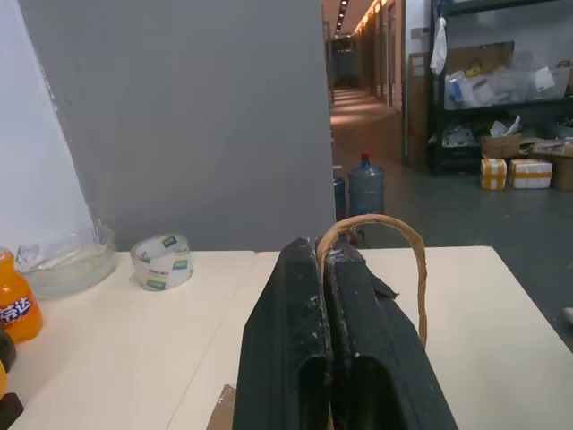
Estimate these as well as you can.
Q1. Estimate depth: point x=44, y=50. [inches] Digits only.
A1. 25.5

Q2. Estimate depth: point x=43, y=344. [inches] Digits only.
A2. 17.7

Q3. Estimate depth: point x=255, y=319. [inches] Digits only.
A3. 2.7

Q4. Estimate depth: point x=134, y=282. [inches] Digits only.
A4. 22.5

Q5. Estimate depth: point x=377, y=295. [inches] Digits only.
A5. 2.8

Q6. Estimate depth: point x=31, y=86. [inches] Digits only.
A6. 25.2

